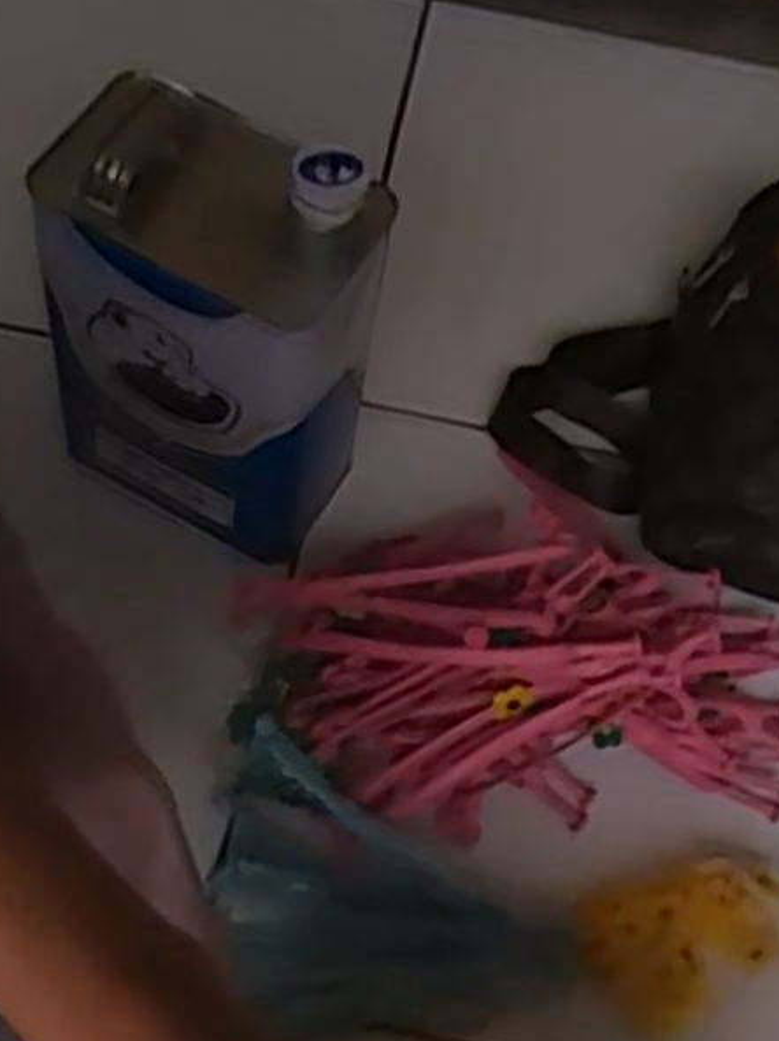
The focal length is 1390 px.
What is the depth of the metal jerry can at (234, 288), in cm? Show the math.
Edges: (212, 99), (212, 535)
Actual size ≈ 24.7 cm
Size in pixels = 535 - 99 = 436 px
Distance = focal length × actual size / size in pixels = 1390 × 24.7 / 436 = 78.7 cm
